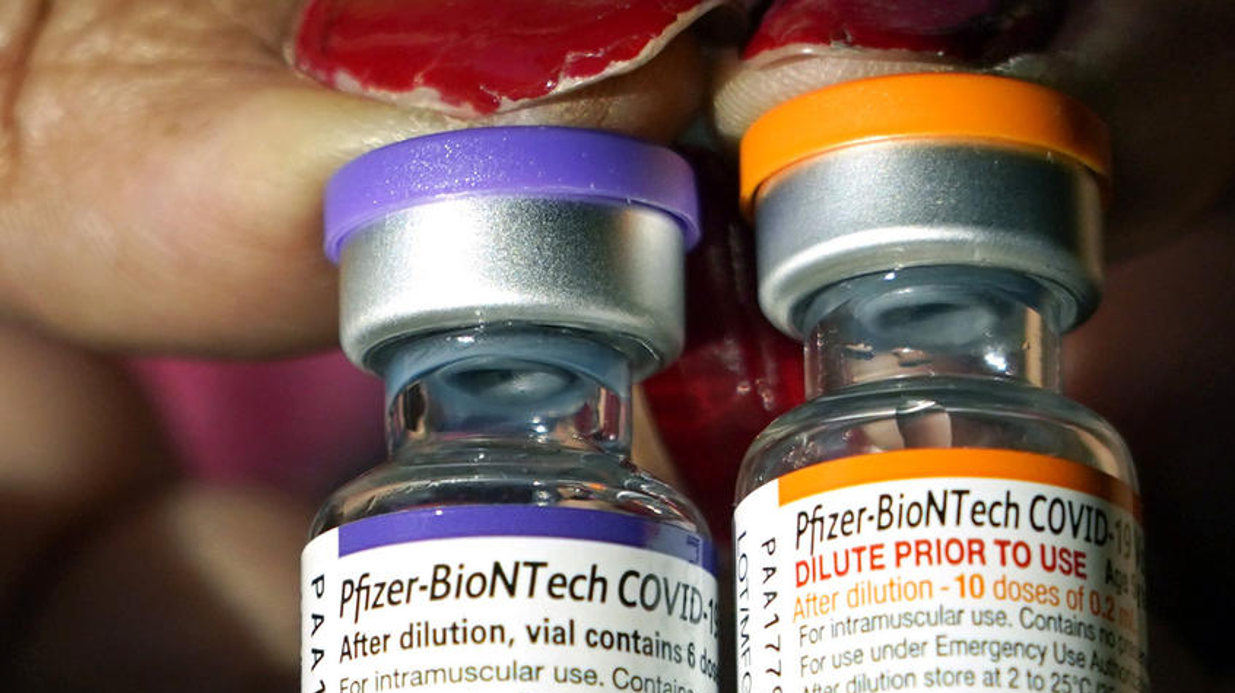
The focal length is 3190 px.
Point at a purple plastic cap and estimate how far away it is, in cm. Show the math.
Location: (508, 175)
Edge pixels: (327, 187), (689, 169)
Apparent span = √((689 - 327)² + (187 - 169)²) = 362 px
Physical span ≈ 1.5 cm
Depth = focal length × physical span / apparent span = 3190 × 1.5 / 362 = 13.2 cm
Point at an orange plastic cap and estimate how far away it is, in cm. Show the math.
Location: (921, 120)
Edge pixels: (746, 132), (1094, 114)
Apparent span = √((1094 - 746)² + (132 - 114)²) = 348 px
Physical span ≈ 1.5 cm
Depth = focal length × physical span / apparent span = 3190 × 1.5 / 348 = 13.8 cm
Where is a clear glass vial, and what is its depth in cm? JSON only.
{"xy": [859, 520], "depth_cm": 13.0}
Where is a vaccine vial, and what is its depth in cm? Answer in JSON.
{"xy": [520, 572], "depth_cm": 13.1}
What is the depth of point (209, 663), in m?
0.152
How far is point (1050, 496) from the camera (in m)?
0.131
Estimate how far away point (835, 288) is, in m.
0.138
